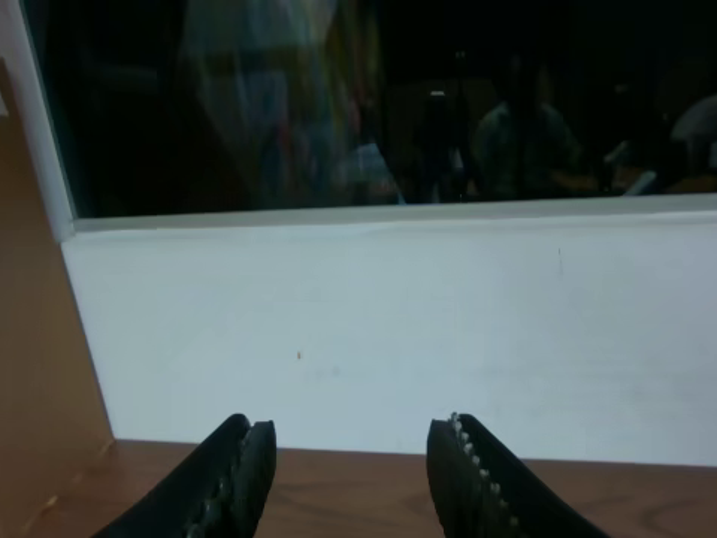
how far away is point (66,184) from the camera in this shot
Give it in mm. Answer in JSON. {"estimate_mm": 734}
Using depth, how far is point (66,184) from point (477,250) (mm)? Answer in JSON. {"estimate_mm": 620}
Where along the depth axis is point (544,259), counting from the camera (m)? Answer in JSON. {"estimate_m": 0.626}
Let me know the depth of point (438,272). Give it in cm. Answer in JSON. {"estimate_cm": 65.2}
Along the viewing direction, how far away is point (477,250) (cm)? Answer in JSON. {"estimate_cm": 63.5}
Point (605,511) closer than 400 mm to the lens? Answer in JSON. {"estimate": false}
